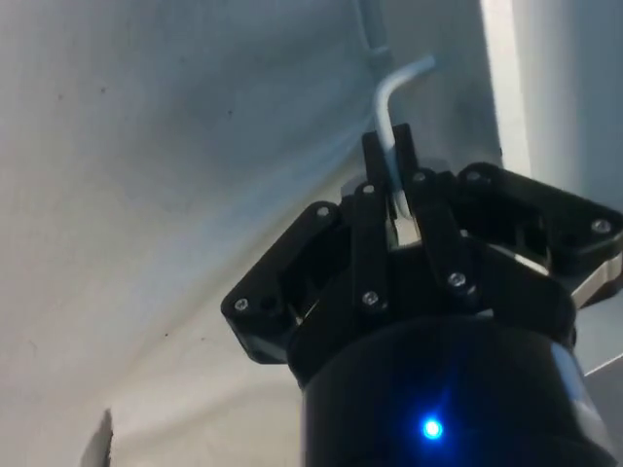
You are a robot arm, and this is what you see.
pixel [257, 256] compared to pixel [274, 35], nearer ... Pixel [274, 35].
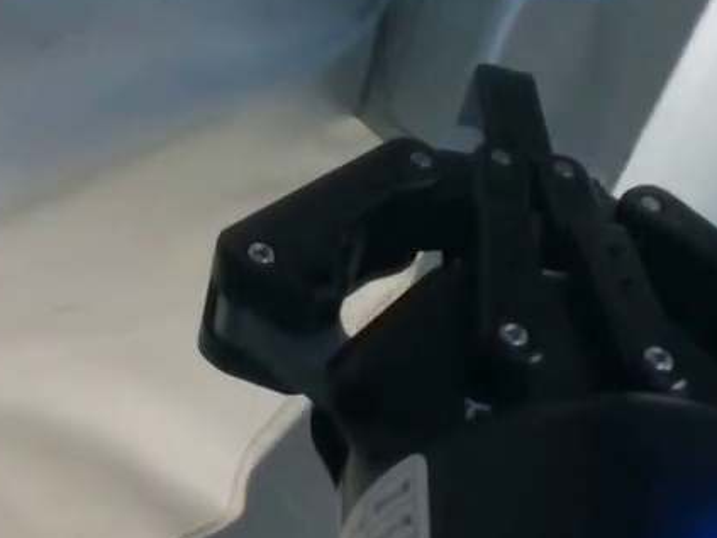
pixel [143, 487] compared to pixel [272, 494], nearer ... Pixel [143, 487].
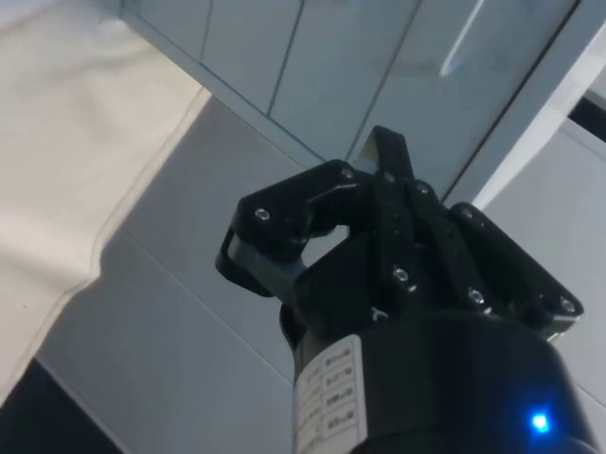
pixel [99, 410] compared to pixel [522, 28], nearer ... Pixel [522, 28].
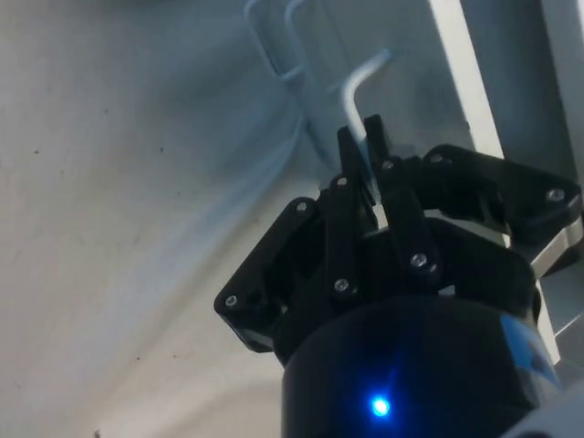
pixel [135, 149] compared to pixel [163, 336], nearer ... Pixel [135, 149].
